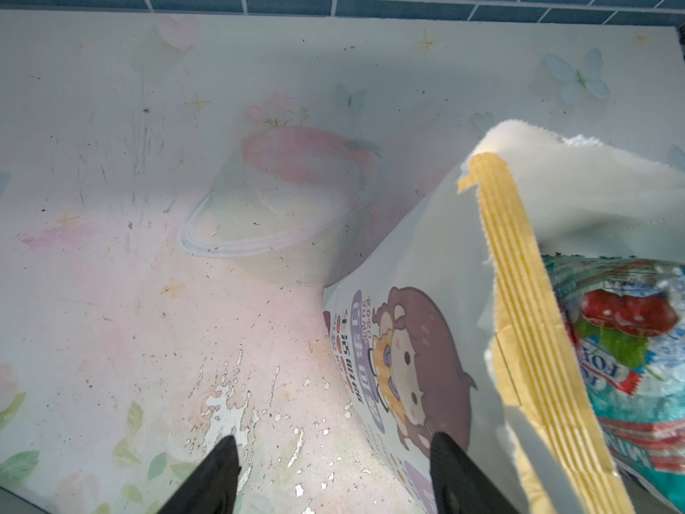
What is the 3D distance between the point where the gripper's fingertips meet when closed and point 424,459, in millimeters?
65

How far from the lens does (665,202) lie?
0.13 meters

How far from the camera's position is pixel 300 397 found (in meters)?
0.33

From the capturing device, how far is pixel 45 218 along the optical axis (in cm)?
31.9

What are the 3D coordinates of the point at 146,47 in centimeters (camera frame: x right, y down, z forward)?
(-24.9, -24.6, 37.8)

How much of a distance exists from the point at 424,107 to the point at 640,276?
1.164ft

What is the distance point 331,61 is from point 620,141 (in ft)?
1.50

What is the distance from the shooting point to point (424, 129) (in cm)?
42.1

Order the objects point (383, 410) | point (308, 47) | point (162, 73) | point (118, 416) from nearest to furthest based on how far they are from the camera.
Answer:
point (383, 410)
point (118, 416)
point (162, 73)
point (308, 47)

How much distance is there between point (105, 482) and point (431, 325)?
385 millimetres

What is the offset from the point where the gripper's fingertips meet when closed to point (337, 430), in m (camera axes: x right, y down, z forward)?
(-0.002, 0.132, 0.235)

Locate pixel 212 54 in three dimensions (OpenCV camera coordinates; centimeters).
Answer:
(-17.0, -24.4, 39.1)

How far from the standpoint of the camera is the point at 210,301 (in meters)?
0.33

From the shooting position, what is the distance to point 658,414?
137 mm

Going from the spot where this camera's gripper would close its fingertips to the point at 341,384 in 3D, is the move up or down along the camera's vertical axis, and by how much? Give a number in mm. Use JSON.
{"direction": "down", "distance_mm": 85}

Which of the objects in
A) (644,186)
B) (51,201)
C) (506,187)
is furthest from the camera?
(51,201)

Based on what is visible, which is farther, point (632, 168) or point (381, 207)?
point (381, 207)

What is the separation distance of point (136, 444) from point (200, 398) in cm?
7.7

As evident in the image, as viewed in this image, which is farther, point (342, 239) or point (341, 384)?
point (342, 239)

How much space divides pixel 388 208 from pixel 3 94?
472 mm

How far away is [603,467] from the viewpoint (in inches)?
3.20

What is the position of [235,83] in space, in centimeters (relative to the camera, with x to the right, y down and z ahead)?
(-14.1, -20.8, 38.7)

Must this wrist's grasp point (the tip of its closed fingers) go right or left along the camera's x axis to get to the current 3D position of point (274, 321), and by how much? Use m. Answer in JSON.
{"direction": "left", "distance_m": 0.078}

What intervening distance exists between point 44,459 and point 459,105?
2.110 feet

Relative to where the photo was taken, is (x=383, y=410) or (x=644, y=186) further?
(x=383, y=410)

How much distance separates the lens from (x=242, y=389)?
0.32 m

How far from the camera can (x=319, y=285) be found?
13.91 inches
